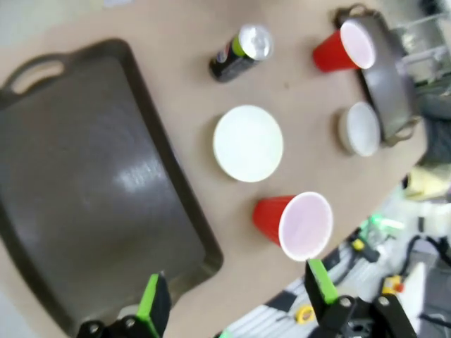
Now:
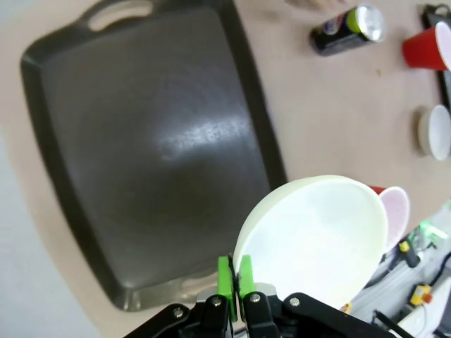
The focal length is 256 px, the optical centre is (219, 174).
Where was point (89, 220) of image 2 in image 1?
[34, 263]
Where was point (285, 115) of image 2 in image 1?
[192, 145]
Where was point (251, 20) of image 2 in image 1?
[151, 63]
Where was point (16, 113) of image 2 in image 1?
out of view
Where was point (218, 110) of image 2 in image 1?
[128, 151]
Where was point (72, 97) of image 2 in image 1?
[4, 156]
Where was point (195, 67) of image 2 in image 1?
[102, 116]
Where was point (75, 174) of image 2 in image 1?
[16, 224]
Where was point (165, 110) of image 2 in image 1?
[81, 158]
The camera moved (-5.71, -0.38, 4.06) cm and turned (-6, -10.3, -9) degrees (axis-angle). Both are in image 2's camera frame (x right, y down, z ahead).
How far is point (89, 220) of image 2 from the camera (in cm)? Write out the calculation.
Same point in image 1: (34, 263)
Lens distortion: too large to triangulate
Depth by eye: about 29.5 cm
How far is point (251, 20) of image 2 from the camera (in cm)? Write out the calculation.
Same point in image 1: (151, 63)
Lens distortion: too large to triangulate
Depth by eye: about 32.0 cm
